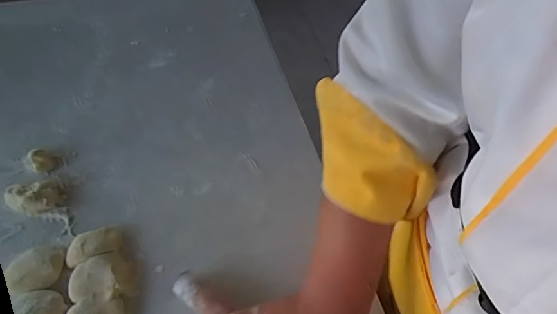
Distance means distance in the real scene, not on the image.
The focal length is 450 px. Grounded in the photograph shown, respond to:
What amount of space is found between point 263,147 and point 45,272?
0.280 m

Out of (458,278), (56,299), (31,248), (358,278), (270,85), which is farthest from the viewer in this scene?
(270,85)

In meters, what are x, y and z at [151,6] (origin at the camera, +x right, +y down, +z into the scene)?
(-0.209, -0.248, 0.739)

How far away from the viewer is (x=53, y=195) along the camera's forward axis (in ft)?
1.646

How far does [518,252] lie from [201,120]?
1.478 ft

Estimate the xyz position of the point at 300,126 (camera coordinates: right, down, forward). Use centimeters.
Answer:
(2.9, -4.1, 60.7)

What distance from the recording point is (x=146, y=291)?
44.4 cm

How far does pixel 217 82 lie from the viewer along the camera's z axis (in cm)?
64.9

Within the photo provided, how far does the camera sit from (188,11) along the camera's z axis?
2.461ft

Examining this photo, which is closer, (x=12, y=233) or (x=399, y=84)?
(x=399, y=84)

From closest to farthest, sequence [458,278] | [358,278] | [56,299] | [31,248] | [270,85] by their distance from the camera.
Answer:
[458,278]
[358,278]
[56,299]
[31,248]
[270,85]

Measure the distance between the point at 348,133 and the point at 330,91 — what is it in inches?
1.95

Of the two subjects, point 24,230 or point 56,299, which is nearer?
point 56,299

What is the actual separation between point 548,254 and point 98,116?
0.532 metres

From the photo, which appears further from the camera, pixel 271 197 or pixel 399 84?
pixel 271 197

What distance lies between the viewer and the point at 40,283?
43.5cm

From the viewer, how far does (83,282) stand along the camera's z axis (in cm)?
43.5

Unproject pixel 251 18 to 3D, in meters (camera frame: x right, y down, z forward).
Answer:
(-0.046, -0.233, 0.759)

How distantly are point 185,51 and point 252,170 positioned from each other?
9.98 inches

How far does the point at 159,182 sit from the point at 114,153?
2.96 inches

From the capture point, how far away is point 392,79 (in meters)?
0.332

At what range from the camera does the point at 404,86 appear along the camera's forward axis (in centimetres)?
33.1

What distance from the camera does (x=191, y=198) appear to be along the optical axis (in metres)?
0.521
